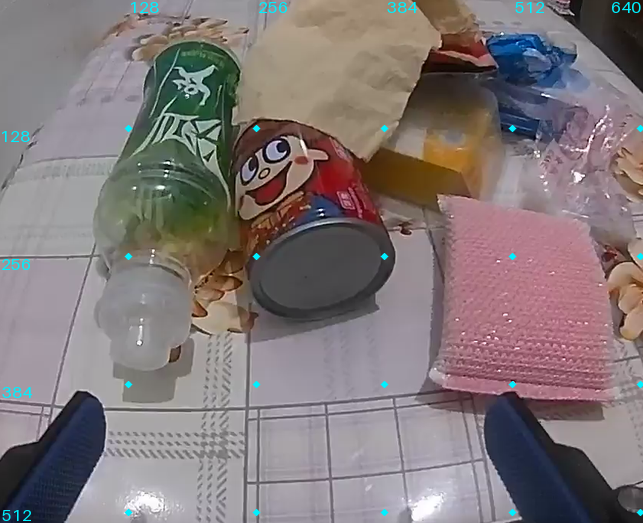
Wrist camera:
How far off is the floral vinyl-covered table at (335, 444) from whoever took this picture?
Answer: It's roughly 16.9 cm from the lens.
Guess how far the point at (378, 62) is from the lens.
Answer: Maybe 20.1 cm.
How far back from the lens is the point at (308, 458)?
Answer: Close to 16.6 cm.
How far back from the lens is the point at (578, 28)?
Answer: I'd say 94.4 cm.
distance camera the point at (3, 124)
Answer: 35.0 cm, roughly.
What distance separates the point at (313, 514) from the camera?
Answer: Its depth is about 15.1 cm.
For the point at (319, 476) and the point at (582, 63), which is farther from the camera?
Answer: The point at (582, 63) is deeper.
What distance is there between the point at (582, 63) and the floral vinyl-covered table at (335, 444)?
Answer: They're about 40.4 cm apart.
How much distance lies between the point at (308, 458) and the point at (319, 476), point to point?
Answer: 0.8 cm or so.
